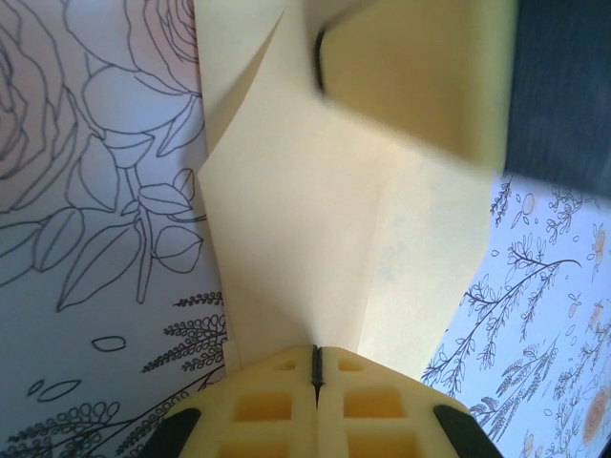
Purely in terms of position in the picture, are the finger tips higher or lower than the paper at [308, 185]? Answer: lower
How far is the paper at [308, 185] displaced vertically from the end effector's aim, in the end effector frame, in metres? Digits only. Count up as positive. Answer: 0.044
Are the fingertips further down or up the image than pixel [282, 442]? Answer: up
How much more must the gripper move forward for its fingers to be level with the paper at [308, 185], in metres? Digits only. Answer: 0.011
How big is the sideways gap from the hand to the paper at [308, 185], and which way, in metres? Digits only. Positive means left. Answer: 0.002
